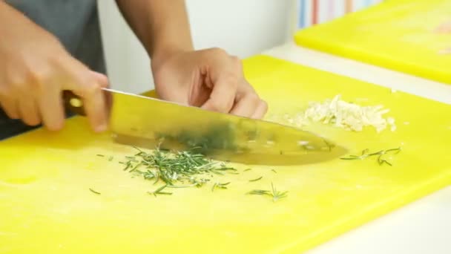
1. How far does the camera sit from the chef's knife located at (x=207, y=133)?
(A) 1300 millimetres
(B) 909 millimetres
B
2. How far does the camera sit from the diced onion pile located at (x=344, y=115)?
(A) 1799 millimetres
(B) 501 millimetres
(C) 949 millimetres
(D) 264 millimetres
C
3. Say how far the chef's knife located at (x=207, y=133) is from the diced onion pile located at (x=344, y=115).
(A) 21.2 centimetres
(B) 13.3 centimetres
B
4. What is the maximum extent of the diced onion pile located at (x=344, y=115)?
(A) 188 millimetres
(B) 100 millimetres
B
